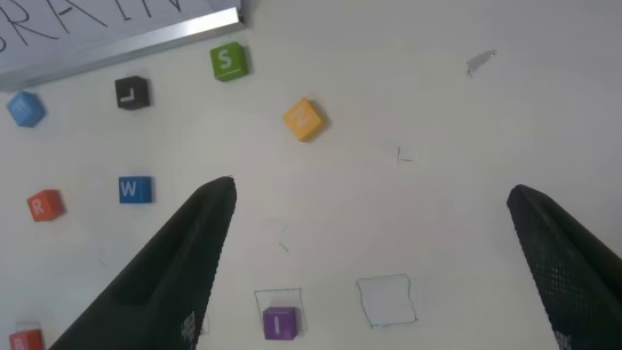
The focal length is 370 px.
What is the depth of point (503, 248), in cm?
33.0
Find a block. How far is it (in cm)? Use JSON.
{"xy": [26, 109], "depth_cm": 42.4}
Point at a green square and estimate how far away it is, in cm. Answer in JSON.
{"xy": [226, 55], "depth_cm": 36.1}
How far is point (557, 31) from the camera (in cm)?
31.0
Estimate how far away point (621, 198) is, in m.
0.31
